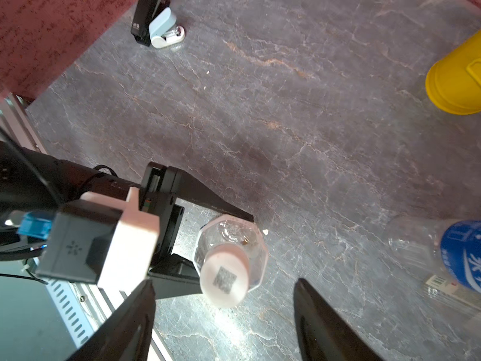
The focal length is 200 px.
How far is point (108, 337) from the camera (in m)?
0.064
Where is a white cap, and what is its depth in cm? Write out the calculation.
Location: (225, 266)
Edge pixels: (200, 275), (248, 275)
Size in pixels = 248 − 200 = 48 px
True size ≈ 2.8 cm
Depth = focal length × true size / size in pixels = 200 × 2.8 / 48 = 11.7 cm
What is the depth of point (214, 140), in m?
0.363
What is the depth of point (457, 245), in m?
0.193
